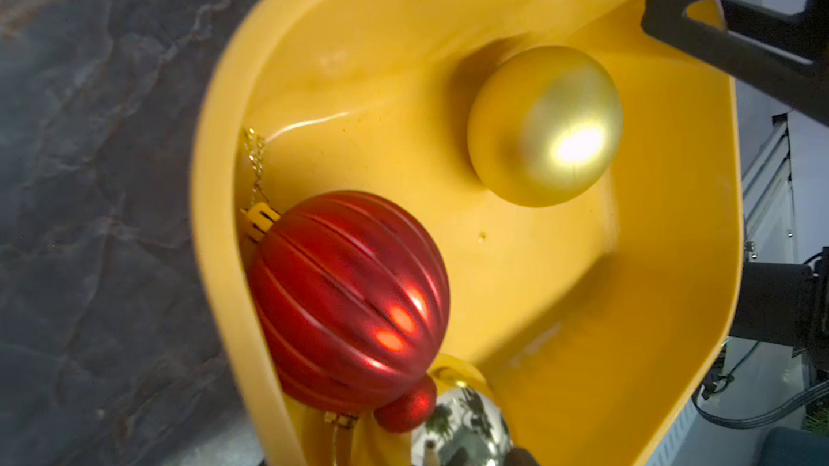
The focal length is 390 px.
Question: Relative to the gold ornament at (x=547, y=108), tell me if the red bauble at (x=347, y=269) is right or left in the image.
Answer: Left

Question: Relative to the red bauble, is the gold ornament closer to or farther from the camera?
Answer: Farther

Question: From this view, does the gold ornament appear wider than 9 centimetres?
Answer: No

